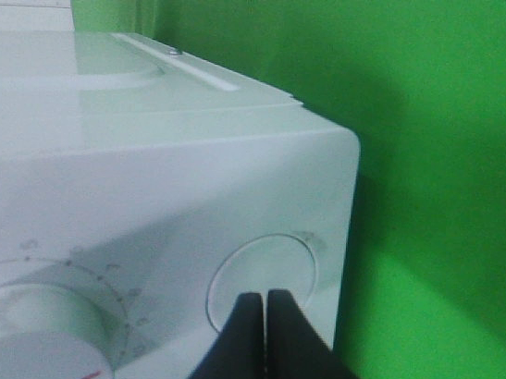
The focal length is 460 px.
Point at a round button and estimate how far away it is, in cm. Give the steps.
Pixel: (277, 263)
Edge pixels: (208, 294), (313, 258)
Apparent size = sqrt((313 - 208)^2 + (294 - 258)^2) = 111 px
Physical size: about 3.2 cm
Depth = focal length * physical size / apparent size = 460 * 3.2 / 111 = 13.3 cm
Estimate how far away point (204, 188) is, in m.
0.111
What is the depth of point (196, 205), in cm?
11.2
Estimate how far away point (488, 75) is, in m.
0.108
